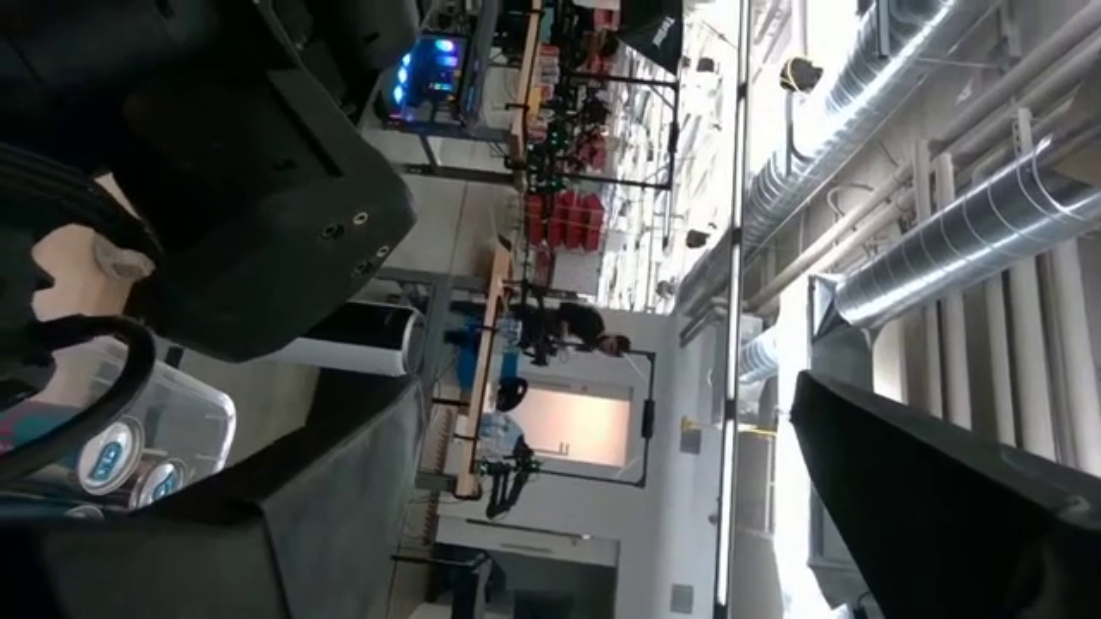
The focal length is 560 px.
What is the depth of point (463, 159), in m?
3.740
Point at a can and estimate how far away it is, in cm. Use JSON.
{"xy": [159, 478], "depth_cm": 41.6}
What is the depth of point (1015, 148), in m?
2.256
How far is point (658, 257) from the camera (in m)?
5.265
